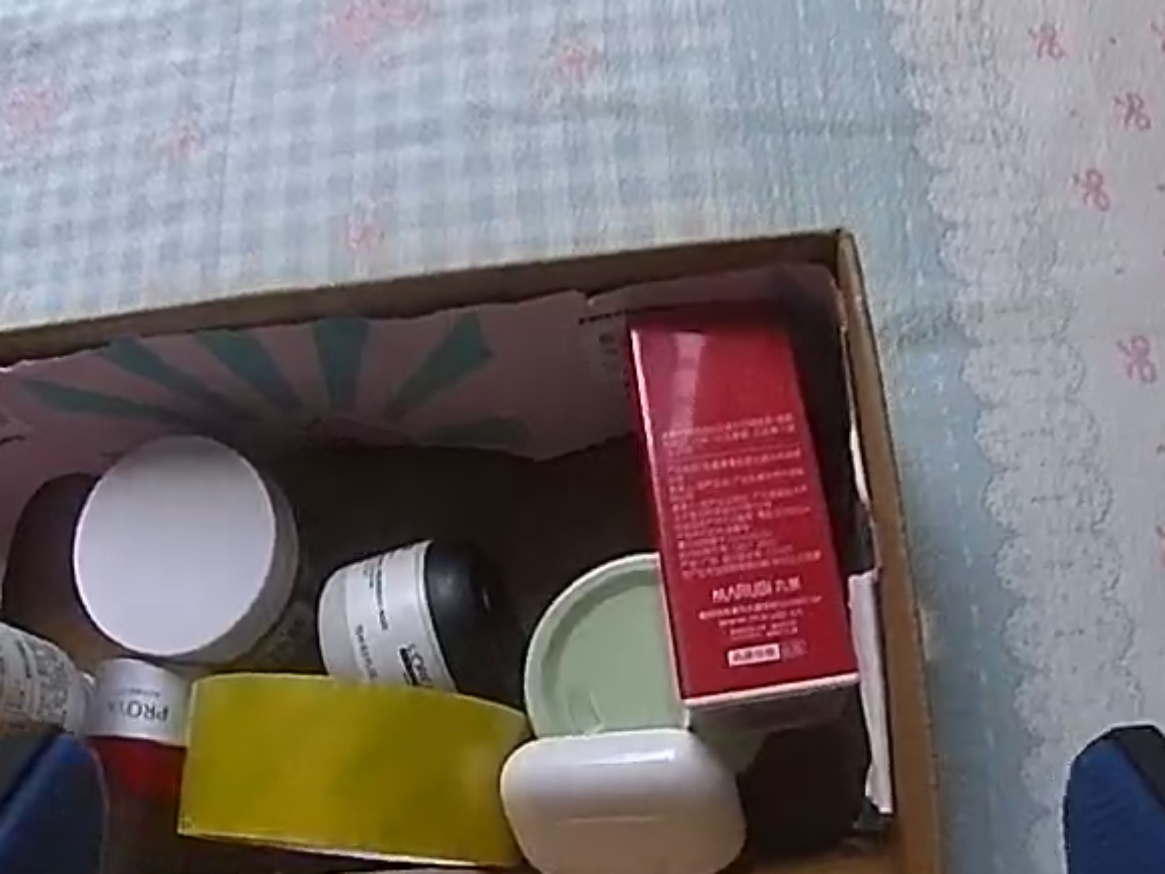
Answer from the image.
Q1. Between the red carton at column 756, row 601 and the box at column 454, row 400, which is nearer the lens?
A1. the red carton

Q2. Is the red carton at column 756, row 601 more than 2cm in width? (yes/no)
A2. yes

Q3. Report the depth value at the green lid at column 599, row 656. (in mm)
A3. Depth: 334mm.

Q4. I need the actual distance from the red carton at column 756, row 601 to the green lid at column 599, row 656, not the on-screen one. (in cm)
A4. Around 6.4cm.

